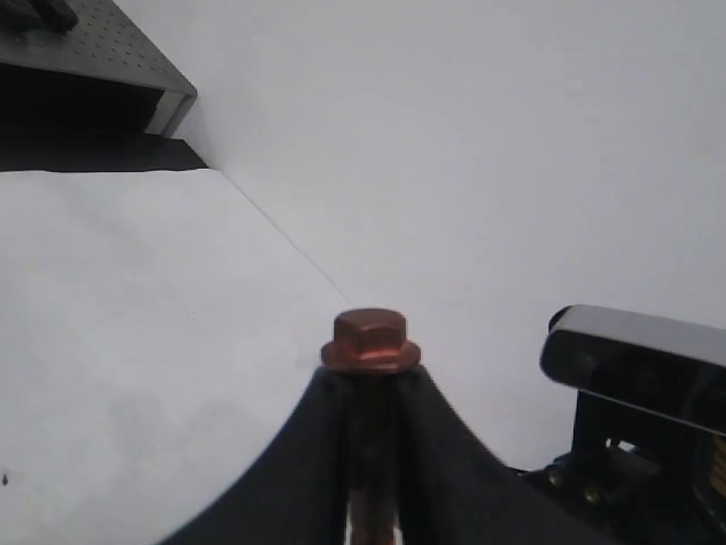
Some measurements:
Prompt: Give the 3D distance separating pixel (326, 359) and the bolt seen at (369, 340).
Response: Close to 0.010 meters.

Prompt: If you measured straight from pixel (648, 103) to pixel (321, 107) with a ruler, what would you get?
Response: That's roughly 0.354 meters.

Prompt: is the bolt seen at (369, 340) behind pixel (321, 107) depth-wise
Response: Nope

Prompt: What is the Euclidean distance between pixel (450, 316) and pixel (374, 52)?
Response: Best guess: 0.315 meters.

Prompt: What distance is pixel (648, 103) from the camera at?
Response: Around 0.530 meters.

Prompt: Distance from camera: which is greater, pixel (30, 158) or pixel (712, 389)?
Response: The farther one is pixel (30, 158).

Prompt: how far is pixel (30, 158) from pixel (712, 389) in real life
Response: Around 0.584 meters.

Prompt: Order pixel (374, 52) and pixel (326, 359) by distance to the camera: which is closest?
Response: It's pixel (326, 359).

